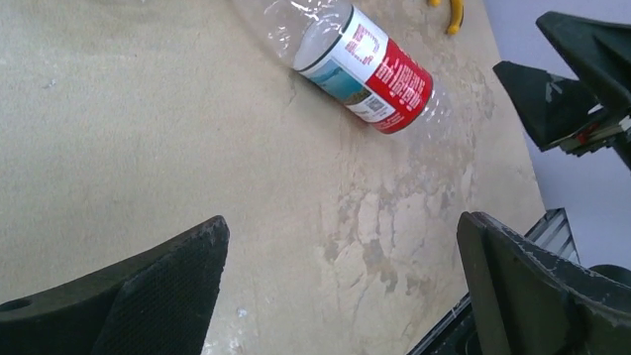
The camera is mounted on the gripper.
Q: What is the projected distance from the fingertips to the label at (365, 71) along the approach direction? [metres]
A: 0.16 metres
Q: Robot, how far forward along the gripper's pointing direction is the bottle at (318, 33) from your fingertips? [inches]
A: 7 inches
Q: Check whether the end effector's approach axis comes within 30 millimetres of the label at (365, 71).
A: nope
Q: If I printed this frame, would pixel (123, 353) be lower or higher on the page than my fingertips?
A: lower
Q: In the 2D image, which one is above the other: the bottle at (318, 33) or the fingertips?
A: the bottle at (318, 33)
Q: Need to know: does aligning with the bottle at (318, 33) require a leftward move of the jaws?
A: yep
